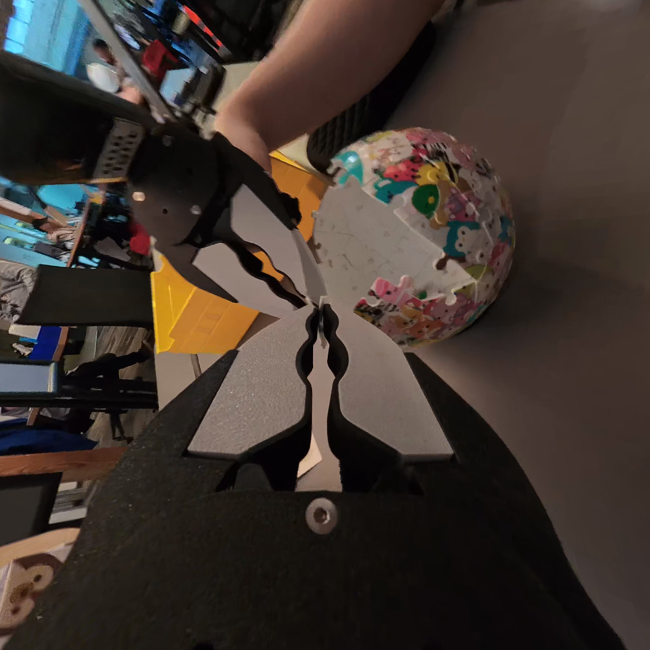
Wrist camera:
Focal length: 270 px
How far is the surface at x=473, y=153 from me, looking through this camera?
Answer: The surface at x=473, y=153 lies at roughly 12.8 centimeters from the camera.
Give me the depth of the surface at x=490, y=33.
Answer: The distance between the lens and the surface at x=490, y=33 is 25.0 centimeters.
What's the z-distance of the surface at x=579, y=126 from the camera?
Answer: Relative to the camera, the surface at x=579, y=126 sits at a depth of 18.5 centimeters.
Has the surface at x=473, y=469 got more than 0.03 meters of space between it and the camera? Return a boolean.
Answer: True
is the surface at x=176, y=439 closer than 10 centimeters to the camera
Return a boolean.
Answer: True
